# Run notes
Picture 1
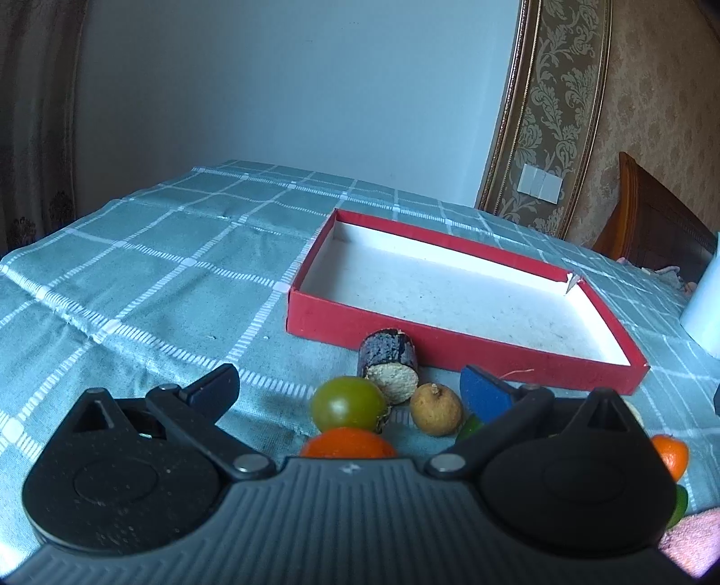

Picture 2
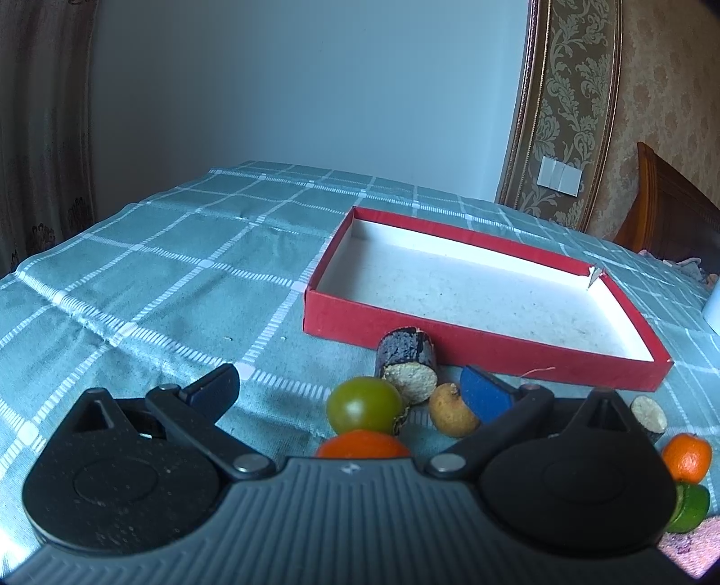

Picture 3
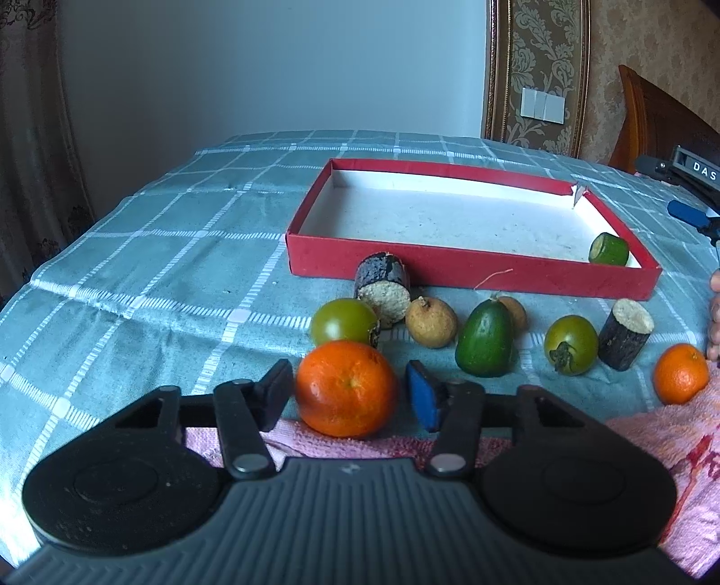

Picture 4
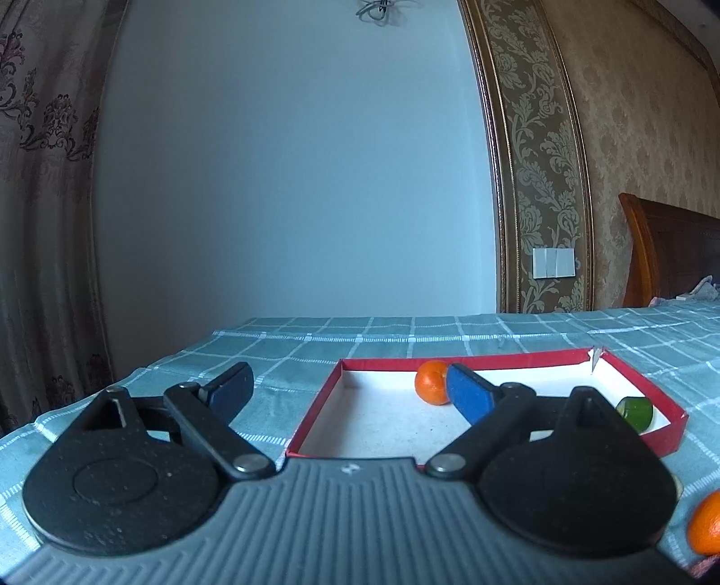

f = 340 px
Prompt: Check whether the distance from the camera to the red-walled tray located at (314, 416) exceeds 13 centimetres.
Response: Yes

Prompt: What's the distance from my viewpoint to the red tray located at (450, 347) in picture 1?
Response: 20.1 centimetres

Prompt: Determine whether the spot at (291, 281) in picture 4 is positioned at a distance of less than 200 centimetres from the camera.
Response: Yes

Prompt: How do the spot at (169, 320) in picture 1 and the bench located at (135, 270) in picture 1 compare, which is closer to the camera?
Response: The spot at (169, 320) in picture 1

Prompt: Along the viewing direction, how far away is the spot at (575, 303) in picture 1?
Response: 34.8 centimetres

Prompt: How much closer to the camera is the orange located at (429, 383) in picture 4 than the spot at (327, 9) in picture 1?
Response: 33.9 centimetres

